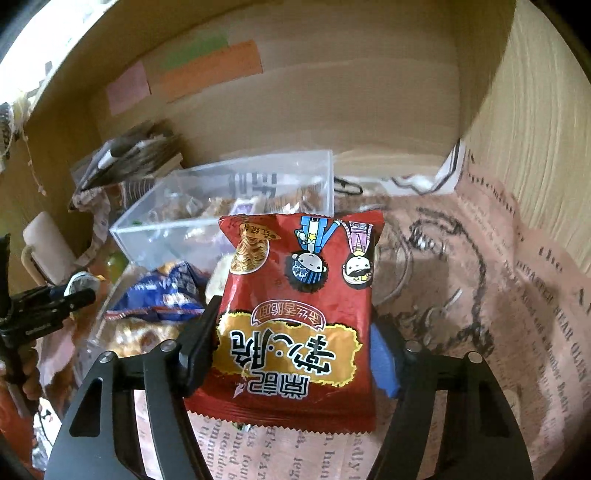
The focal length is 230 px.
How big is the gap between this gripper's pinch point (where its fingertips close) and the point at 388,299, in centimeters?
9.4

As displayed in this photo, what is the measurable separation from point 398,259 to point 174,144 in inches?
16.48

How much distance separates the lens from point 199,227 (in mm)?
188

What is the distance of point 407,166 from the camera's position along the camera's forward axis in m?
0.33

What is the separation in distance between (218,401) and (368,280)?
0.267 feet

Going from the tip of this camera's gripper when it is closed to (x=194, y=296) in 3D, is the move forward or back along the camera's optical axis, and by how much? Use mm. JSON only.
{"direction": "forward", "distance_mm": 38}

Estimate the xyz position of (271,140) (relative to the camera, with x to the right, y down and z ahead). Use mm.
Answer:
(-31, -178, 359)

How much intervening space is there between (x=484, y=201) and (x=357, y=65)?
259mm

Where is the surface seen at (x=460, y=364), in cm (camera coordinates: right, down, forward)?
(6.5, 4.6, 6.0)

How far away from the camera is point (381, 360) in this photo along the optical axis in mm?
73

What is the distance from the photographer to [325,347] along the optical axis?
8.3 cm

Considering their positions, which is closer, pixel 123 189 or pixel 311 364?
pixel 311 364

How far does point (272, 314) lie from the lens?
0.294 feet

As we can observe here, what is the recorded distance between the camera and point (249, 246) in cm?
10.4

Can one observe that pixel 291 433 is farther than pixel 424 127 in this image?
No

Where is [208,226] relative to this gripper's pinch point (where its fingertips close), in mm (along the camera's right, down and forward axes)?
(-71, -52, 57)

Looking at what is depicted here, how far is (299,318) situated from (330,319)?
0.042 feet

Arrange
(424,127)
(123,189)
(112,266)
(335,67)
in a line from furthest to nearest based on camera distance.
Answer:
(123,189) > (424,127) > (335,67) > (112,266)

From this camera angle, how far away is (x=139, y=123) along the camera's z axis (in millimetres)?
360

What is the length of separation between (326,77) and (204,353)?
36.2cm

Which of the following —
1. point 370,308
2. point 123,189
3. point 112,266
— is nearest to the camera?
point 370,308

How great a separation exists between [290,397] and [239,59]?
0.41 meters

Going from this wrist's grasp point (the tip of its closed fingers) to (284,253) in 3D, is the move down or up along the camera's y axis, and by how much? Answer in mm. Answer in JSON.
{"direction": "up", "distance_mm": 33}

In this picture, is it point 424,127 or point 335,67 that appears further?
point 424,127

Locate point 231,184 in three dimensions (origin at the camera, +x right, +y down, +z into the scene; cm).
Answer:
(-9.9, -10.2, 36.6)

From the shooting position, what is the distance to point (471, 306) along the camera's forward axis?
14.4 cm

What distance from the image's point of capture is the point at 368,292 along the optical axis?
94 mm
